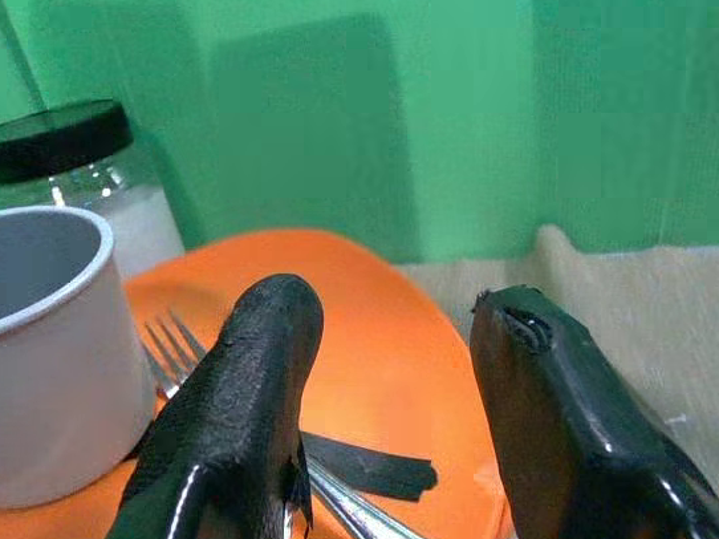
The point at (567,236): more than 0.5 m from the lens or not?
No
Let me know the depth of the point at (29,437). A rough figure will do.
Approx. 0.16 m
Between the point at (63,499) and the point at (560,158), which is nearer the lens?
The point at (63,499)
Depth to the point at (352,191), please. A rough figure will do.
Approx. 0.38 m
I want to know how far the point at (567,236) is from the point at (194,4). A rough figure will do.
Approx. 0.28 m
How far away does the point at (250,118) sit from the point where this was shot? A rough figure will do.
Approx. 0.36 m
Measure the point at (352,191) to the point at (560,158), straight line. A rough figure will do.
Approx. 0.14 m
